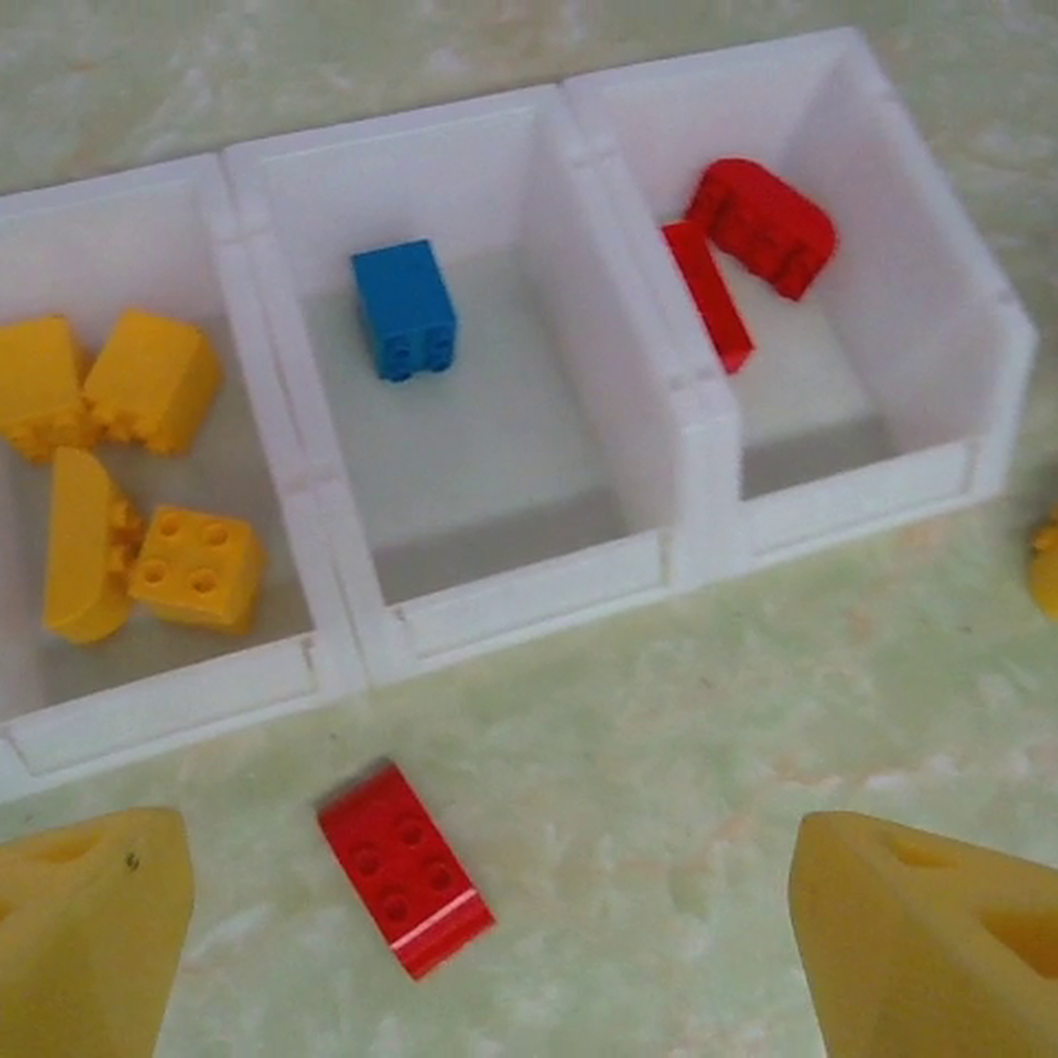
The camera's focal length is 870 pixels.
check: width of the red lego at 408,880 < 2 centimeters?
no
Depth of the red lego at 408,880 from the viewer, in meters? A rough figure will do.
Roughly 0.27 meters from the viewpoint.
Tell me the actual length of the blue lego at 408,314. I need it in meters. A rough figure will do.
close to 0.05 meters
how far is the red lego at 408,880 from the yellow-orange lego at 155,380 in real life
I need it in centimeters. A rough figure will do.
Somewhere around 19 centimeters.
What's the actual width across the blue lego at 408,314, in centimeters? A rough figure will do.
Looks like 3 centimeters.
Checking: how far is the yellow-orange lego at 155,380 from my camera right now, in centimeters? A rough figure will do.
31 centimeters from the camera.
